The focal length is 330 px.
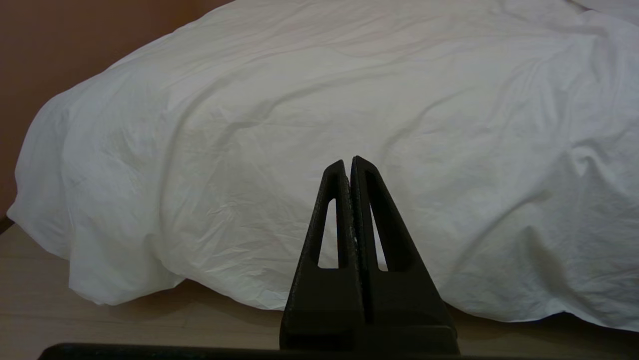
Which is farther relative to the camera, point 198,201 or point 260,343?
point 260,343

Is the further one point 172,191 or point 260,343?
point 260,343

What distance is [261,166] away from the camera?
52.2 centimetres

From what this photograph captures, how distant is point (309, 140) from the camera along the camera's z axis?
508 mm

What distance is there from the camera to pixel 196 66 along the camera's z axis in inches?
23.84

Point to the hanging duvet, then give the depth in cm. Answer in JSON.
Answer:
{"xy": [349, 100], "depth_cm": 50.9}

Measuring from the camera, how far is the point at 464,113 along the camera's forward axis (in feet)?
1.598

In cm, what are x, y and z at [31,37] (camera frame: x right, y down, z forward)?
(-115.0, -57.7, 128.6)

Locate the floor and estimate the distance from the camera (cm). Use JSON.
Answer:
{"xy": [143, 323], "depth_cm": 84.0}

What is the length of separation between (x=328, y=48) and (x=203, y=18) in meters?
0.640

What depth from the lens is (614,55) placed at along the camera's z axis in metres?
0.509

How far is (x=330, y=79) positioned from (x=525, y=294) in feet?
1.595

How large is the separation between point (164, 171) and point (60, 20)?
1.403 m

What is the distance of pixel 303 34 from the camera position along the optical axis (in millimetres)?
760

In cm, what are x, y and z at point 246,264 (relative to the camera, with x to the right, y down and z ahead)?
(-13.8, 15.2, 60.5)

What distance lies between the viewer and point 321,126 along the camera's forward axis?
50.7 cm

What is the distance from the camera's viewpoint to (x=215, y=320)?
32.63 inches

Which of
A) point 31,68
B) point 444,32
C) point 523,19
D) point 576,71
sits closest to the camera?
point 576,71

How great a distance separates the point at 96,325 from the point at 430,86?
989 millimetres
